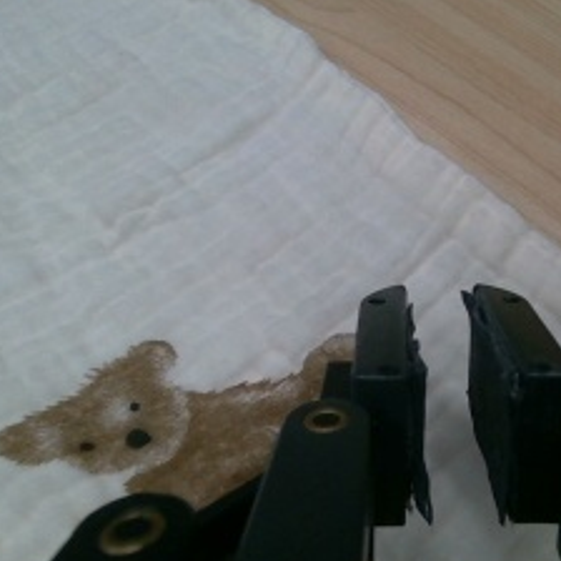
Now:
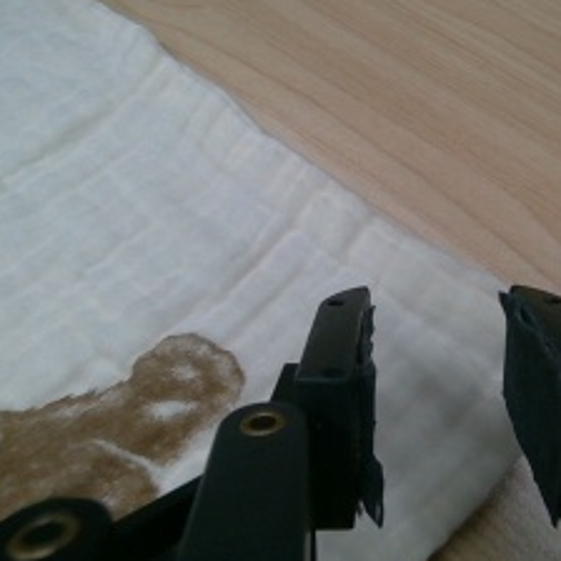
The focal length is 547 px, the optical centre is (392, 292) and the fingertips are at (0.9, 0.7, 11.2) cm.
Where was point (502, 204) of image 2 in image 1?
out of view
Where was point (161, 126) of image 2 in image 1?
[322, 129]
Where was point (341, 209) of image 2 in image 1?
[499, 221]
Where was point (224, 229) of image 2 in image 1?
[384, 233]
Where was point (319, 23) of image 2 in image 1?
[470, 29]
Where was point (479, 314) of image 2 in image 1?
out of view
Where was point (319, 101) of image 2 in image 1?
[473, 110]
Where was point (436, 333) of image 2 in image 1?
out of view
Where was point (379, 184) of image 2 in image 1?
[532, 197]
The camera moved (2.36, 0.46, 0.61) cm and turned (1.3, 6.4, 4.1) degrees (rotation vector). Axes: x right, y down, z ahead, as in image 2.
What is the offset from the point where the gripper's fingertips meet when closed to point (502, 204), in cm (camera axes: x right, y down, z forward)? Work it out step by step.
Match in image 1: out of view, so can't triangulate
Depth ≈ 14.6 cm
Right of the camera = (x − centre x) × depth / focal length = (502 − 392) × 14.6 / 547 = 2.9 cm
Down from the camera = (y − centre y) × depth / focal length = (204 − 292) × 14.6 / 547 = -2.3 cm
Offset = (right, down, depth) − fingertips = (2.9, -2.3, 14.6) − (0.9, 0.7, 11.2) = (2.0, -3.0, 3.4) cm
Between the fingers? no
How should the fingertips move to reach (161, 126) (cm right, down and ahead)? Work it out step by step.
Match in image 1: (322, 129)
Lens distortion: small
Without the rotation = (322, 129) rotated by (-1.3, -6.4, -4.1) degrees = (248, 147)
Disparity in x = 248 − 161 = 87 px
Pixels from centre = 248 − 392 = -144 px
Depth = (focal length × move right − pixels from centre × move ahead) / disparity = (547 × 2.36 − (-144) × 0.61) / 87 = (1290.92 − (-87.84)) / 87 = 1378.76 / 87 = 15.8 cm
Right of the camera = (x − centre x) × depth / focal length = (161 − 392) × 15.8 / 547 = -6.7 cm
Down from the camera = (y − centre y) × depth / focal length = (126 − 292) × 15.8 / 547 = -4.8 cm
Offset = (right, down, depth) − fingertips = (-6.7, -4.8, 15.8) − (0.9, 0.7, 11.2) = (-7.6, -5.5, 4.6) cm
Between the fingers? no
